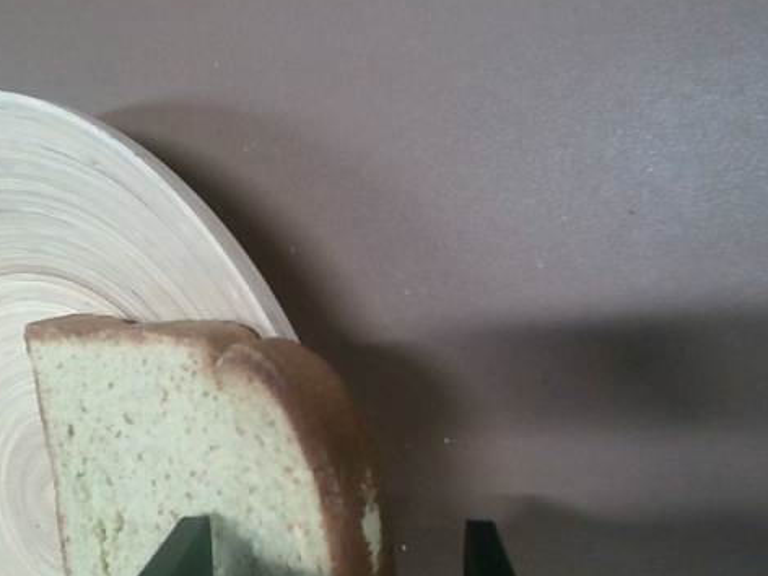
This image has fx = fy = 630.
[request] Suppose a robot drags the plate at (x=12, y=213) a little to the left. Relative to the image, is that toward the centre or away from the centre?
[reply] Away from the centre.
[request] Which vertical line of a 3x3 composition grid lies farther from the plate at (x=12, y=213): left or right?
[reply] Right.
